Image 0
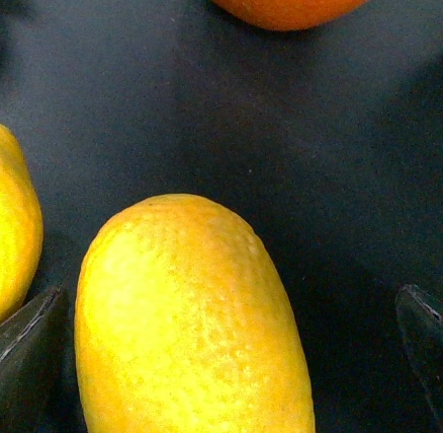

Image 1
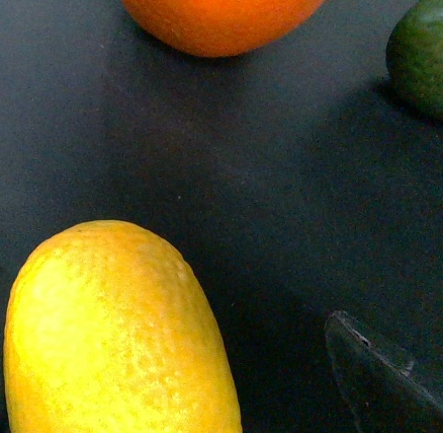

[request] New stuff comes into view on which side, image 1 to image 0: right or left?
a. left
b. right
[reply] a. left
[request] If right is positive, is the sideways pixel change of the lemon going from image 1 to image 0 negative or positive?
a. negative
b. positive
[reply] b. positive
